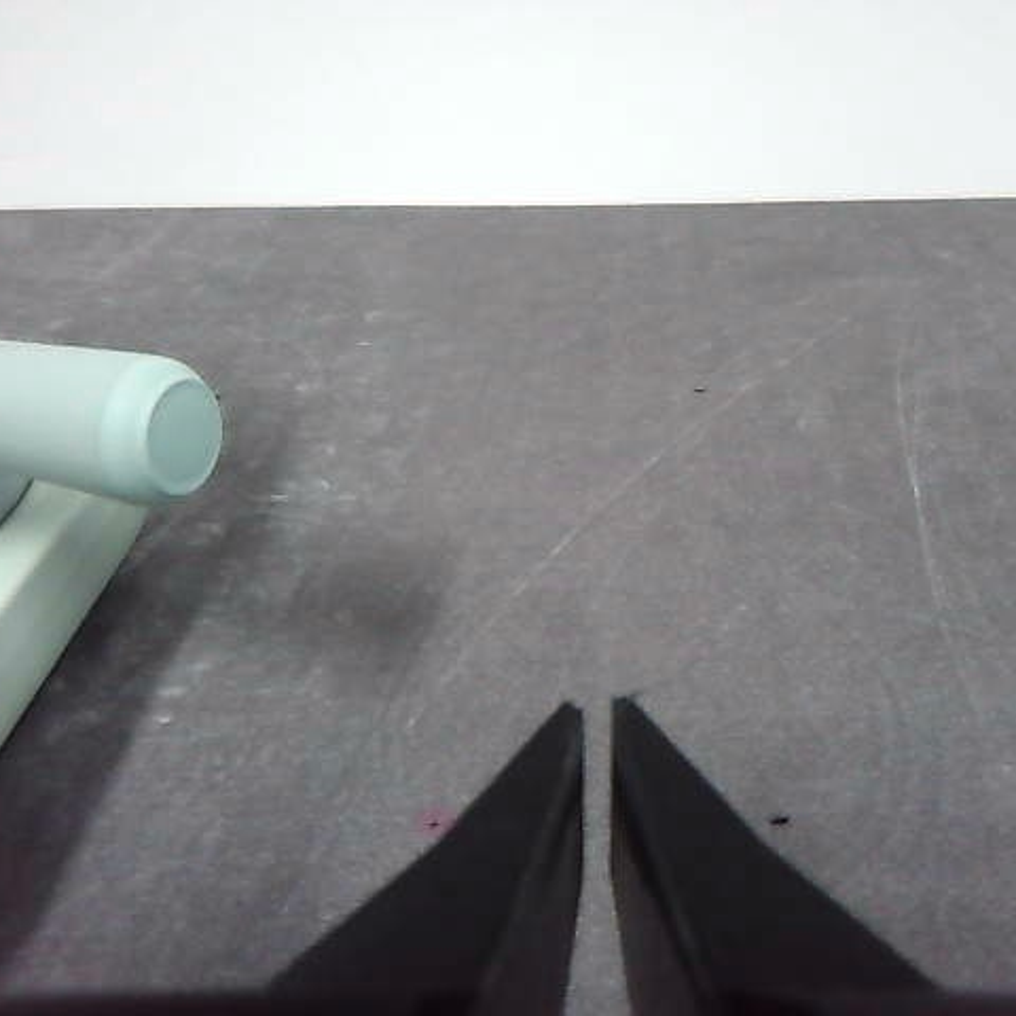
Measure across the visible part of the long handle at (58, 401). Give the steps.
Real size ≈ 2.8 cm
Edges: (50, 478), (64, 348)
Apparent size = √((64 - 50)² + (478 - 348)²) = 131 px
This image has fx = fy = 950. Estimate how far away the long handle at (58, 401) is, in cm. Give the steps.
Depth = focal length · real size / apparent size = 950 · 2.8 / 131 = 20.3 cm
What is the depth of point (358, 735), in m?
0.272
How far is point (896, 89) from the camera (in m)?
0.634
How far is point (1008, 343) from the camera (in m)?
0.486
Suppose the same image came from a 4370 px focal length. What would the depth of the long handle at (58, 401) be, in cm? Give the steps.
Depth = focal length · real size / apparent size = 4370 · 2.8 / 131 = 93.4 cm
